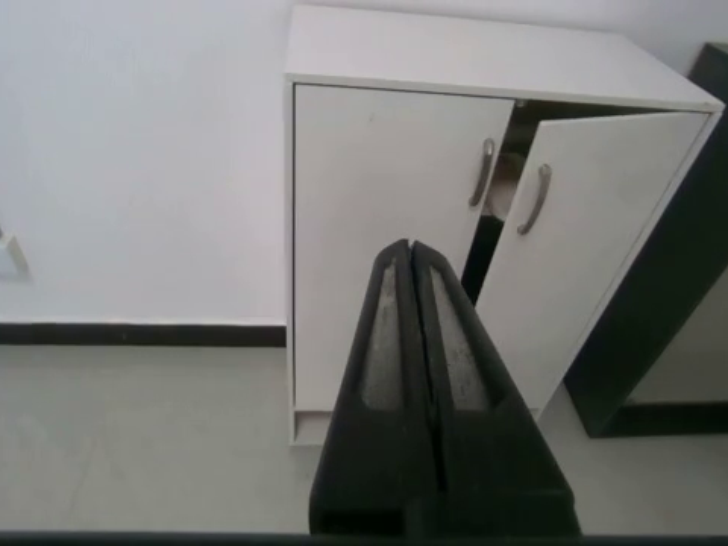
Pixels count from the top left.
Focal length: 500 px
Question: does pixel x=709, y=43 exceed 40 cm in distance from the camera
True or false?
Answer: true

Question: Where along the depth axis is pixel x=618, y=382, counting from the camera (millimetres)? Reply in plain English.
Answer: Pixel x=618, y=382 is at a depth of 859 mm.

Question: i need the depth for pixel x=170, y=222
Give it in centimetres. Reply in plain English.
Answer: From the viewpoint of this photo, pixel x=170, y=222 is 81.4 cm away.

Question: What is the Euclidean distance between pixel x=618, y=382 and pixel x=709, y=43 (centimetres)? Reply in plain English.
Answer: Going straight from pixel x=618, y=382 to pixel x=709, y=43 covers 54.0 cm.

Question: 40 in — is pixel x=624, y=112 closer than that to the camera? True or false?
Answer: true

